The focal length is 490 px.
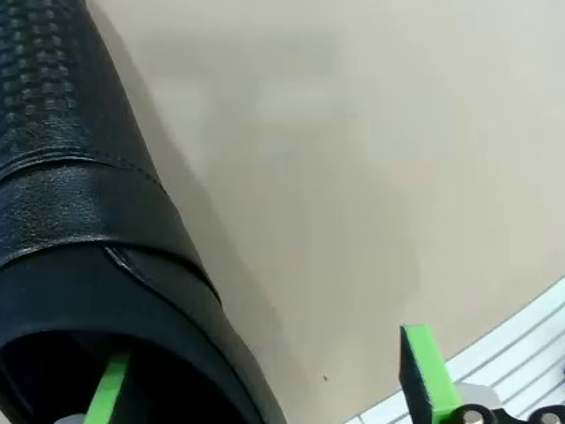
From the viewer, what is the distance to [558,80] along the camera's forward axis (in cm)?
21.5

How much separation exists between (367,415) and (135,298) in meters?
0.347

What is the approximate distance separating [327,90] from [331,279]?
0.081m

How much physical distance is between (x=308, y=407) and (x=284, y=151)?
0.405 ft

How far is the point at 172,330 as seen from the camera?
109mm

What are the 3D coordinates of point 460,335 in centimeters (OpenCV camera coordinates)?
(9.1, 6.3, 23.4)

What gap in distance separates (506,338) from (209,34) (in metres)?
0.372

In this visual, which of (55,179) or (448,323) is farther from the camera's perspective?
(448,323)

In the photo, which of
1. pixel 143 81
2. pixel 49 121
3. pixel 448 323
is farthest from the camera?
pixel 448 323

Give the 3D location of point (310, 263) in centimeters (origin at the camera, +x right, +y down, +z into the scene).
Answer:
(1.2, 2.2, 21.0)

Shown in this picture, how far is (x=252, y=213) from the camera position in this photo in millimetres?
201

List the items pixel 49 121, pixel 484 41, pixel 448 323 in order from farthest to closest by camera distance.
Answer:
1. pixel 448 323
2. pixel 484 41
3. pixel 49 121

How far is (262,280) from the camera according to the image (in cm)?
20.8

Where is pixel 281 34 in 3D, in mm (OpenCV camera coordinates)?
(0, -71, 189)

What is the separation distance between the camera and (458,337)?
0.765 feet

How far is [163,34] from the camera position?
7.10 inches

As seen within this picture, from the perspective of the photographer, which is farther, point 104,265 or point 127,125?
point 127,125

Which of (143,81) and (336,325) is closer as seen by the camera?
(143,81)

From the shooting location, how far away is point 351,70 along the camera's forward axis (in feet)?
0.645

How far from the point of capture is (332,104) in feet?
0.650

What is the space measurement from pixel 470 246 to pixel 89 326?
0.182 metres

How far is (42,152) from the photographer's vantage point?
118mm

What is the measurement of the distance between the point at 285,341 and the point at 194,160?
90 mm
